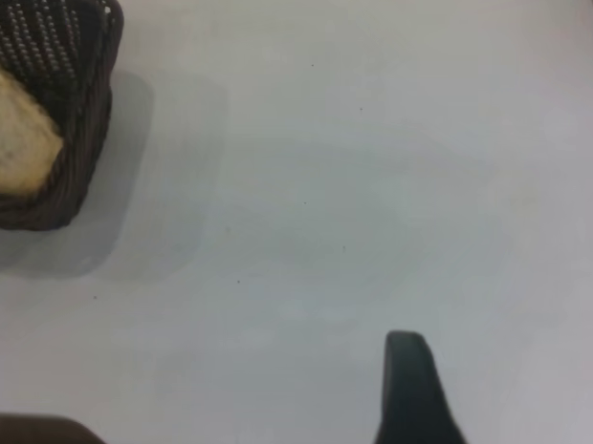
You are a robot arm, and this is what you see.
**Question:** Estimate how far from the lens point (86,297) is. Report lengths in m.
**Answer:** Seen from the camera, point (86,297) lies at a depth of 0.432 m.

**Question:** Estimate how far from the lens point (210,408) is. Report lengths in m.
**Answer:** Seen from the camera, point (210,408) lies at a depth of 0.401 m.

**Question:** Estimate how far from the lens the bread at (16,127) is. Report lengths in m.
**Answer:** Seen from the camera, the bread at (16,127) lies at a depth of 0.426 m.

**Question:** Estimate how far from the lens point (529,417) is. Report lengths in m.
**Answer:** Seen from the camera, point (529,417) lies at a depth of 0.406 m.

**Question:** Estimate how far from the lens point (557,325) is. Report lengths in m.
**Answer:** Seen from the camera, point (557,325) lies at a depth of 0.436 m.

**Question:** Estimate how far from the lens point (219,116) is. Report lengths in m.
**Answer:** Seen from the camera, point (219,116) lies at a depth of 0.508 m.

